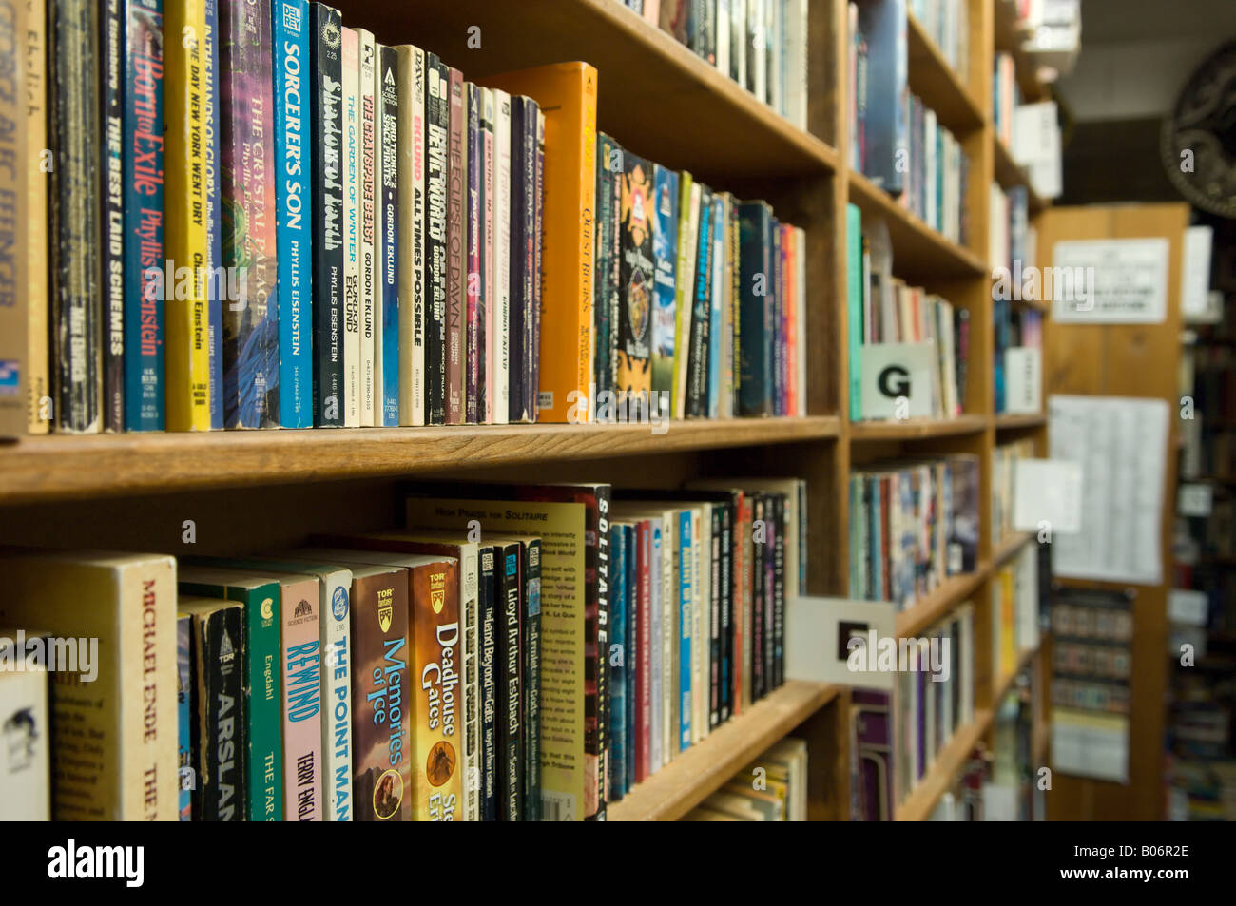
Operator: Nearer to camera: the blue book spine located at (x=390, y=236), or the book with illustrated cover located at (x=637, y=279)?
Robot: the blue book spine
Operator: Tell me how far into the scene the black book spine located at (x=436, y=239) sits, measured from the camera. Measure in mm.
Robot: about 655 mm
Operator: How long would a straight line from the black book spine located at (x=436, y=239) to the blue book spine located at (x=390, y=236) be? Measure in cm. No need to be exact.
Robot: about 3 cm
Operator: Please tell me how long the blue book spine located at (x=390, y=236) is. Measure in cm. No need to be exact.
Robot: about 18 cm
